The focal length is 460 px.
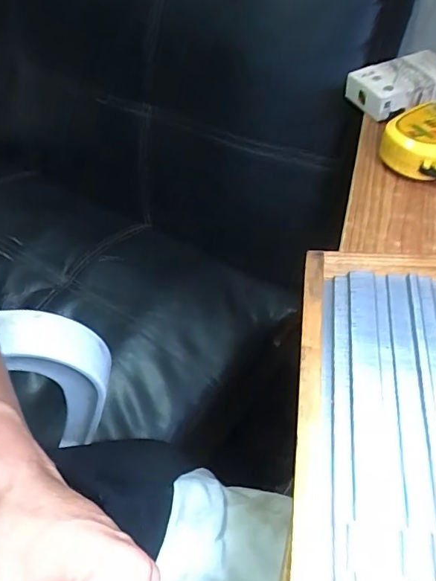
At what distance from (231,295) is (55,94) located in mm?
607

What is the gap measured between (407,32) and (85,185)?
0.756m

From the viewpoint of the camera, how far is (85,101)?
970 mm

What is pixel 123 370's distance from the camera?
0.712 meters

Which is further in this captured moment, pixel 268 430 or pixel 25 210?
pixel 25 210

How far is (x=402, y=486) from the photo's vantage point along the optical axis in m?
0.226

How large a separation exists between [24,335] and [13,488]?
24.4cm

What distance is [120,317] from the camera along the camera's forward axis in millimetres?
786

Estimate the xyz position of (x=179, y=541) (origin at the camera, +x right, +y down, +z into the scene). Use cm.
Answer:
(-3.3, 21.6, 38.4)

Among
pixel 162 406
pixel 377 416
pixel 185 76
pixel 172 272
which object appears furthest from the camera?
pixel 185 76

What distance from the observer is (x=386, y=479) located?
22.9 cm

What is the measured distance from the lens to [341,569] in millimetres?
207

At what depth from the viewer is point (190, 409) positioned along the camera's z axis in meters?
0.682

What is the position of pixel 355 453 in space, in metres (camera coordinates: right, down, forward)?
(0.073, 0.086, 0.240)

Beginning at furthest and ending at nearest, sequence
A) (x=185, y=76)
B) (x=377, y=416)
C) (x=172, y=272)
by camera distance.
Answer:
(x=185, y=76) > (x=172, y=272) > (x=377, y=416)

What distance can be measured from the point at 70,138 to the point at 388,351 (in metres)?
0.983

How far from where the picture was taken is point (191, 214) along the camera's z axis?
101.9 centimetres

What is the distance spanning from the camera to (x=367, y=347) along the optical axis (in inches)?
10.92

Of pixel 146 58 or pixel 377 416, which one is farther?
pixel 146 58

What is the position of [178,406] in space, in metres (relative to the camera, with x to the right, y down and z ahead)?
(-0.058, 0.174, 0.682)

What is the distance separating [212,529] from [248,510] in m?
0.045

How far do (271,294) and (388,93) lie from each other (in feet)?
1.366

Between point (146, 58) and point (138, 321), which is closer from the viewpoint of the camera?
point (138, 321)
